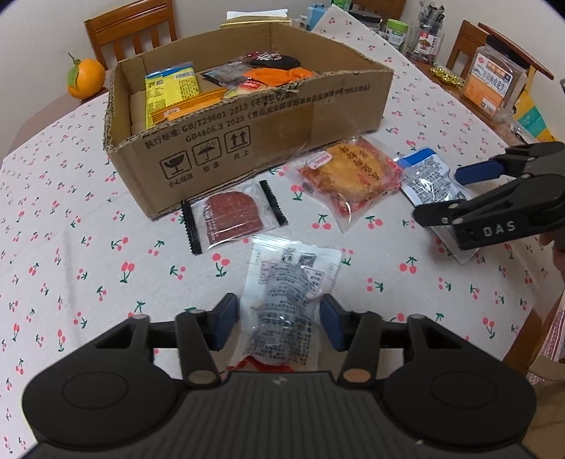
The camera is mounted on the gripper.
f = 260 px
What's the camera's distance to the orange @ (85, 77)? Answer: 11.9 inches.
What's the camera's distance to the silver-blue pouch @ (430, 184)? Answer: 8.2 inches.
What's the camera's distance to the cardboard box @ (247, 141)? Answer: 7.3 inches.
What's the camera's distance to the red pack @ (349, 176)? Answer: 7.6 inches.
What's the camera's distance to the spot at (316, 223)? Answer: 7.7 inches.
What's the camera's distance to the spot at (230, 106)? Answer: 6.0 inches.
